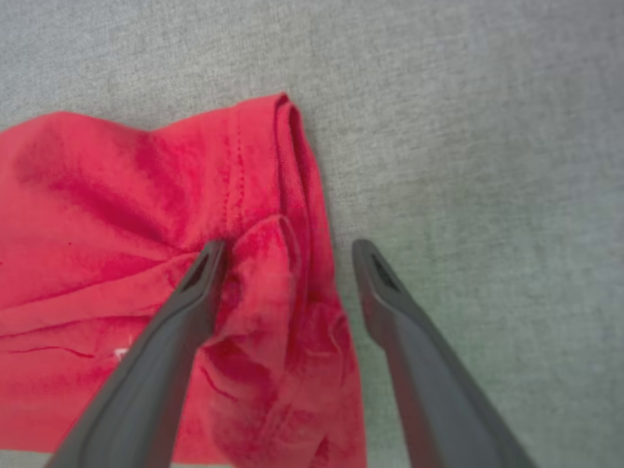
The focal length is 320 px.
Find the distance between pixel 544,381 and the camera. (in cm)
The camera sees pixel 544,381 at a depth of 10.4 centimeters.
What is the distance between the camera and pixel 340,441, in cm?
Pixel 340,441 lies at roughly 10.5 centimeters from the camera.
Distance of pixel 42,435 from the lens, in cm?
The range from the camera to pixel 42,435 is 12.3 centimeters.
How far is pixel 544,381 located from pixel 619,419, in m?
The 3D distance between pixel 544,381 and pixel 619,419 comes to 0.026 meters.
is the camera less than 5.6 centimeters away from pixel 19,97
no
